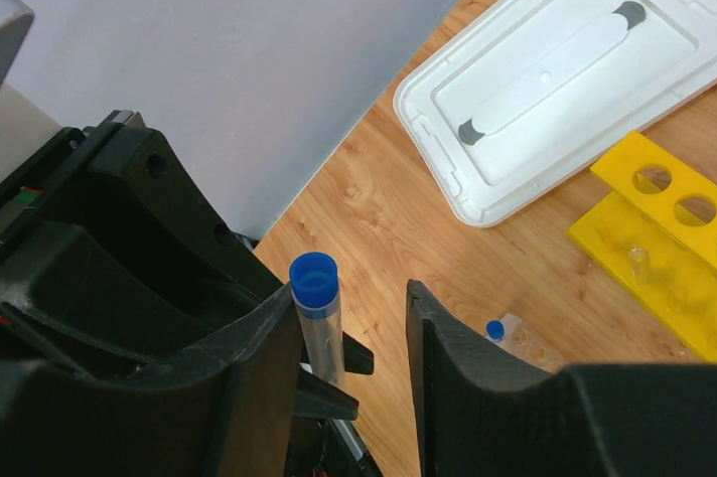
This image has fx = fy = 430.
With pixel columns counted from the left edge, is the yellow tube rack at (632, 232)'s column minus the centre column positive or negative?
positive

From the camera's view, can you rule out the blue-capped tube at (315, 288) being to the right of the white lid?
yes

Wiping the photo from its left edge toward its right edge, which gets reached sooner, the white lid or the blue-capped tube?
the blue-capped tube

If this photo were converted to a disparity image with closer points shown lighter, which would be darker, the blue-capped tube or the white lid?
the white lid

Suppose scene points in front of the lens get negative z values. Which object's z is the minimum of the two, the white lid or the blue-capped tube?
the white lid

